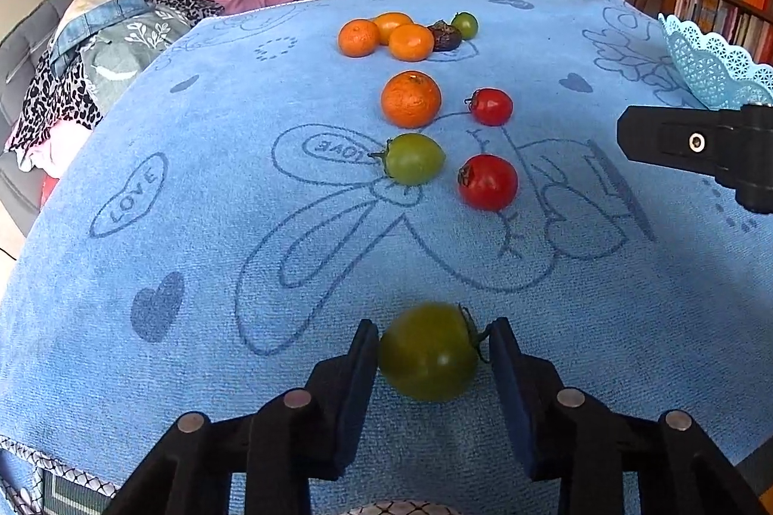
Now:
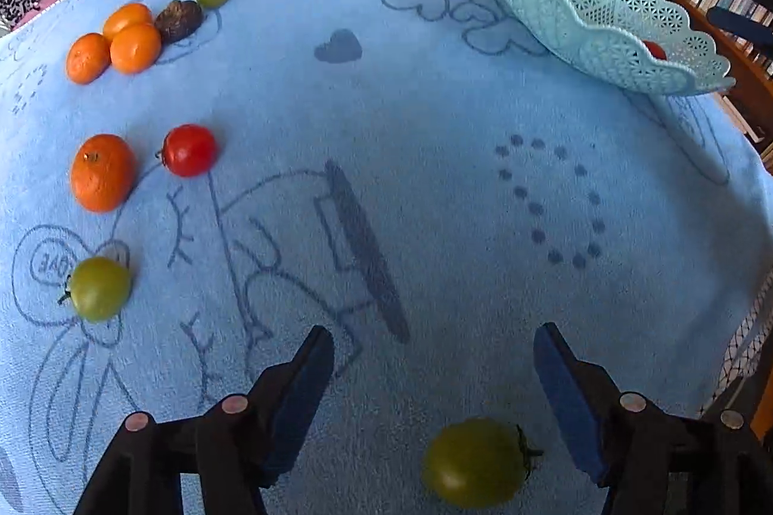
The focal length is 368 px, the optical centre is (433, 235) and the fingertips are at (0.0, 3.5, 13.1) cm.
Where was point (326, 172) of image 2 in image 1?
[589, 145]
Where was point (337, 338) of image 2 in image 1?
[611, 230]
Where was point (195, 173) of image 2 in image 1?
[493, 123]
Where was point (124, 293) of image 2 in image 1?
[432, 175]
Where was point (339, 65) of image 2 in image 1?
[579, 92]
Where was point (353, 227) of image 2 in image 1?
[612, 175]
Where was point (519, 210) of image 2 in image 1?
[706, 191]
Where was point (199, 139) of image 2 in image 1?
[505, 99]
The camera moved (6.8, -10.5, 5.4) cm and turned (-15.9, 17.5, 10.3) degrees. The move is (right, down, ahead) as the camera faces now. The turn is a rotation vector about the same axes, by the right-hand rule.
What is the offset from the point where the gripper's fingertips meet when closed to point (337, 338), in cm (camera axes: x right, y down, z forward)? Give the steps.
Match in image 1: (611, 230)
Lens distortion: small
Without the rotation = (611, 230) rotated by (15.9, -17.5, -10.3) degrees = (480, 109)
Parallax in y = 109 - 338 = -229 px
Pixels from centre = 109 - 235 = -126 px
Depth = (focal length * move down - pixels from centre * move ahead) / parallax = (368 * (-10.5) - (-126) * 5.4) / (-229) = (-3864 - (-680.4)) / (-229) = -3183.6 / (-229) = 13.9 cm
Right of the camera ≈ -3.9 cm
Down from the camera ≈ 4.1 cm
Offset = (right, down, depth) - fingertips = (-3.9, 4.1, 13.9) - (0.0, 3.5, 13.1) = (-3.9, 0.6, 0.8) cm
Would the fingertips close on that exact spot? maybe
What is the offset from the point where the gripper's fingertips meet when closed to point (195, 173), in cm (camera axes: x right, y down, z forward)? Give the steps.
Match in image 1: (493, 123)
Lens distortion: noticeable, but triangulation still works here
Without the rotation = (493, 123) rotated by (15.9, -17.5, -10.3) degrees = (346, -4)
Parallax in y = -4 - 173 = -177 px
Pixels from centre = -4 - 235 = -239 px
Depth = (focal length * move down - pixels from centre * move ahead) / parallax = (368 * (-10.5) - (-239) * 5.4) / (-177) = (-3864 - (-1290.6)) / (-177) = -2573.4 / (-177) = 14.5 cm
Right of the camera ≈ -11.2 cm
Down from the camera ≈ -2.9 cm
Offset = (right, down, depth) - fingertips = (-11.2, -2.9, 14.5) - (0.0, 3.5, 13.1) = (-11.2, -6.4, 1.4) cm
Would the fingertips close on that exact spot? no
